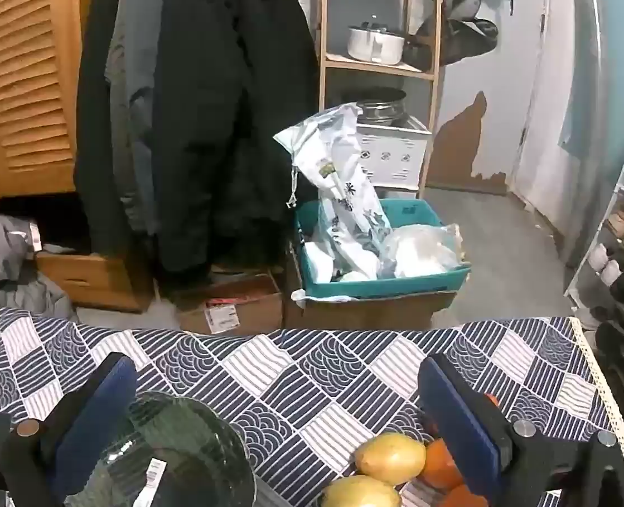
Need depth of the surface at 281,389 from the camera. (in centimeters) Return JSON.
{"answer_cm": 42}
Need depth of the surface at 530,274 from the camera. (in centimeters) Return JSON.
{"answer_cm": 128}
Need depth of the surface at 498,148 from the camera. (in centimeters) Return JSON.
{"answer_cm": 168}
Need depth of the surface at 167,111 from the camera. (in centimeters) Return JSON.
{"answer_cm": 51}
